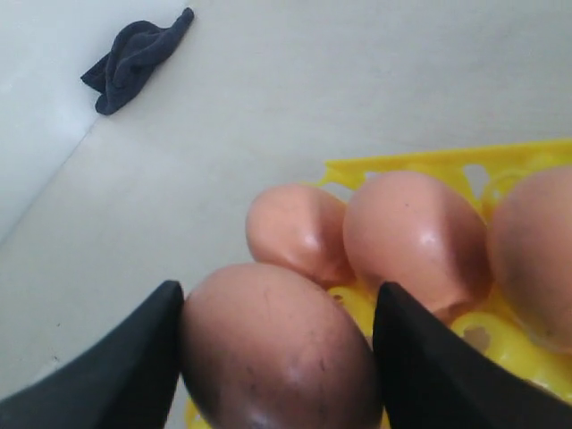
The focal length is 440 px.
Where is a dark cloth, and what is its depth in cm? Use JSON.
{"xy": [134, 58], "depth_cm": 63.4}
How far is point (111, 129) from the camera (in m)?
0.644
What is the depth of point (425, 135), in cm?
23.8
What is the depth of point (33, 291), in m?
0.483
